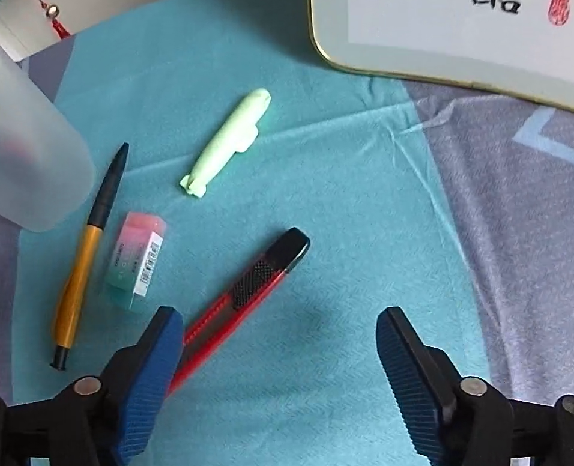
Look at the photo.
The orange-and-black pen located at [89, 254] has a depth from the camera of 0.177 meters.
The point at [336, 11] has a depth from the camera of 0.170 meters.
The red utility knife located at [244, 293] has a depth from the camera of 0.154 meters.
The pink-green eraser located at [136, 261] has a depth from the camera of 0.165 meters.
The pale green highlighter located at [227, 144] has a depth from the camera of 0.179 meters.
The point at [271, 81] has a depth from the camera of 0.203 meters.
